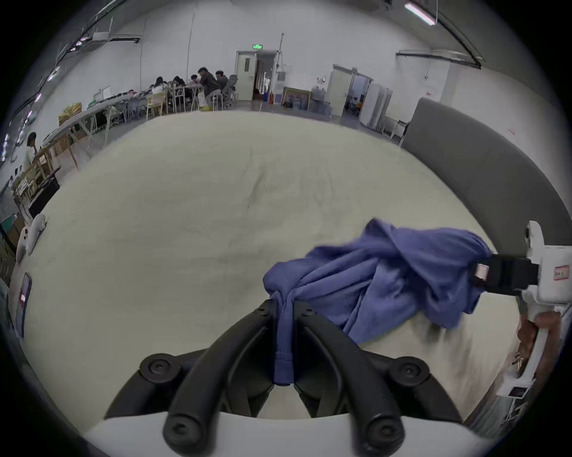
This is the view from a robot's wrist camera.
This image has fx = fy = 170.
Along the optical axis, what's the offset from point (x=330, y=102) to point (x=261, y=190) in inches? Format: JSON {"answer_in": -199.6}
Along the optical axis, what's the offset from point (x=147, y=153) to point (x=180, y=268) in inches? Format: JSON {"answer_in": -8.2}
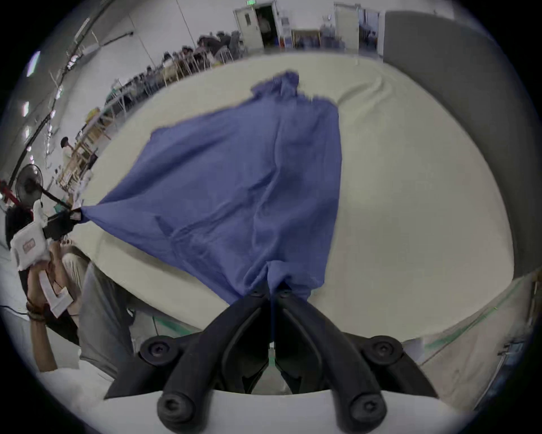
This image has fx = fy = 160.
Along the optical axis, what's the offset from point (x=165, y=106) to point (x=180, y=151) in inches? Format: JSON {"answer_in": -13.8}
